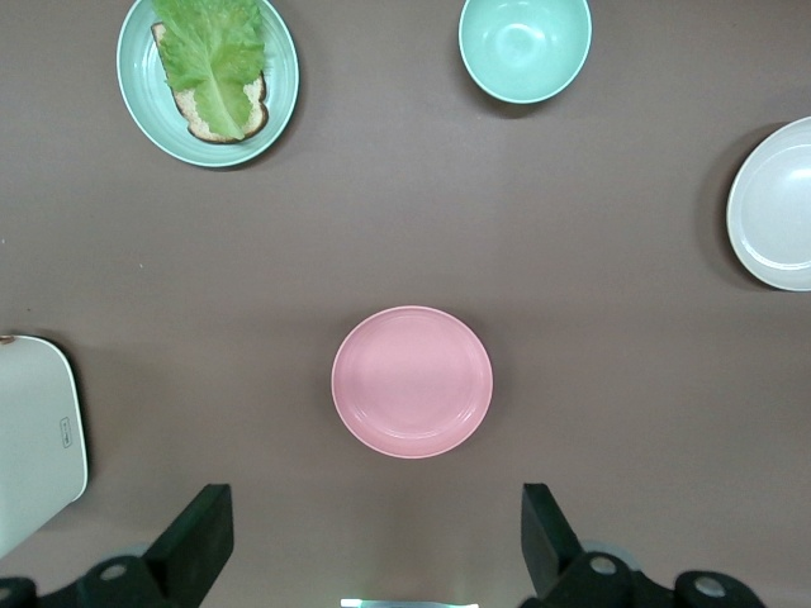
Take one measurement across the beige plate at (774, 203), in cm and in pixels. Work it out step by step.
Actual size ≈ 16.9 cm
Edges: (768, 136), (768, 285)
Size in the image = 285 − 136 = 149 px
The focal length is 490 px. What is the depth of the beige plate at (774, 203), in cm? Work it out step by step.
Distance from the camera = focal length × actual size ÷ size in the image = 490 × 16.9 ÷ 149 = 55.6 cm
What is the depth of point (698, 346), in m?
0.610
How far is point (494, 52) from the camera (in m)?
0.531
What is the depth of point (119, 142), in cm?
57.2
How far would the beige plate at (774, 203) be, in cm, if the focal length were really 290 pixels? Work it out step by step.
Distance from the camera = focal length × actual size ÷ size in the image = 290 × 16.9 ÷ 149 = 32.9 cm
